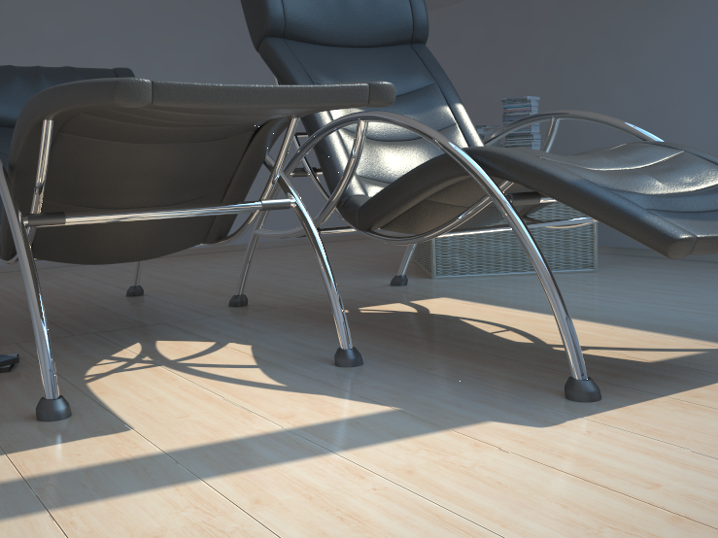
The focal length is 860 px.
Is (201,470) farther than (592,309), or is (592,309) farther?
(592,309)

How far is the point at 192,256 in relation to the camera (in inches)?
210

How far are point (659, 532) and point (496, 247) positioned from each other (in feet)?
8.94

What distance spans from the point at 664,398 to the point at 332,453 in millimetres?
750

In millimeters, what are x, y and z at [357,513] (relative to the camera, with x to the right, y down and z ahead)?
(-3, 363, 1288)

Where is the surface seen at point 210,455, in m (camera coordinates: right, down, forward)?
(-0.27, 0.34, 1.56)

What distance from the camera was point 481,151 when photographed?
2118mm

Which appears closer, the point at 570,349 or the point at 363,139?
the point at 570,349

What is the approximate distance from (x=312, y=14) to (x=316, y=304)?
107cm

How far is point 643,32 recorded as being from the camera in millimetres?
4289

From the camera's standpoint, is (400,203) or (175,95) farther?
(400,203)

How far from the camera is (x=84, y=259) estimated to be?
8.19ft

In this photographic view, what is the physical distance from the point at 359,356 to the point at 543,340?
1.87 ft

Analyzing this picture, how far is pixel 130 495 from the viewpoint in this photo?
1378 millimetres

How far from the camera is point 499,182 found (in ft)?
7.61

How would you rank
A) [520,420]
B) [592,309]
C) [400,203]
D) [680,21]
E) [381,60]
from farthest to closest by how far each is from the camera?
[680,21], [381,60], [592,309], [400,203], [520,420]

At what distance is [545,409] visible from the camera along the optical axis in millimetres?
1796

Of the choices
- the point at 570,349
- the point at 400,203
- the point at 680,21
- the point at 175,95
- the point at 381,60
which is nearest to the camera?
the point at 175,95

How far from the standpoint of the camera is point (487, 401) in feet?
6.12

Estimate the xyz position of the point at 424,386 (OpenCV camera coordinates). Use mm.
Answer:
(150, 271, 2013)

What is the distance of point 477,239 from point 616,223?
80.5 inches

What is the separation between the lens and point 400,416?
5.84 ft

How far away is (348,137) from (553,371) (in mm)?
1113
